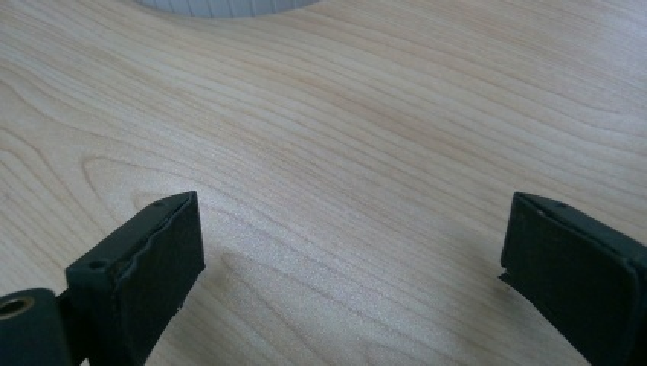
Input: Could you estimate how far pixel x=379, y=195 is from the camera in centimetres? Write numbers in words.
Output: eleven centimetres
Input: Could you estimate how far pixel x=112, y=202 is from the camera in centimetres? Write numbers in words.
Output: eleven centimetres
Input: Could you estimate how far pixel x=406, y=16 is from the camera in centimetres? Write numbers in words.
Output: sixteen centimetres
